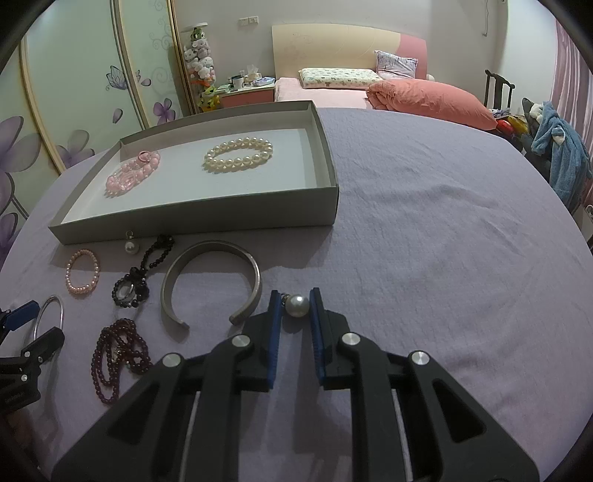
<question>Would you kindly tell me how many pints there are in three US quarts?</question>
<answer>There are six US pints in three US quarts.</answer>
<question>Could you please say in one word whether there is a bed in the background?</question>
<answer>Yes</answer>
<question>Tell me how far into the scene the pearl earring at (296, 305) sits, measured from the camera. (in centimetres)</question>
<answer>11.8cm.</answer>
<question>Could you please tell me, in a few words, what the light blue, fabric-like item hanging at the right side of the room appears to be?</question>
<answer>A piece of clothing</answer>
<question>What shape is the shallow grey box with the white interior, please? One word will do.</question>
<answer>Rectangular</answer>
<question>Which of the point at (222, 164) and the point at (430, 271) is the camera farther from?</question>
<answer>The point at (222, 164).</answer>
